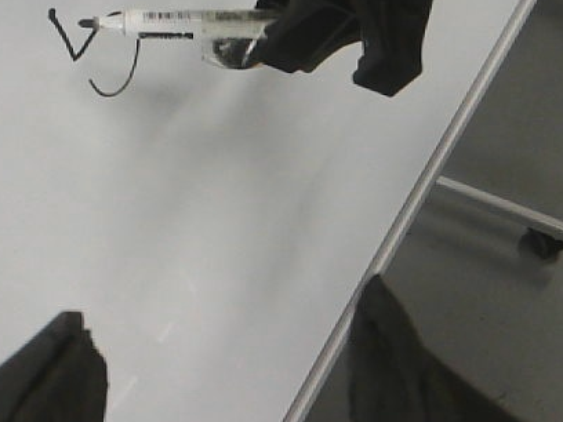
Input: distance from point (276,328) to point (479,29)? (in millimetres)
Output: Approx. 329 millimetres.
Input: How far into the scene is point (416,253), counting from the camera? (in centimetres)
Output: Approx. 132 centimetres.
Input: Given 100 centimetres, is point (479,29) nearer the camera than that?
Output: Yep.
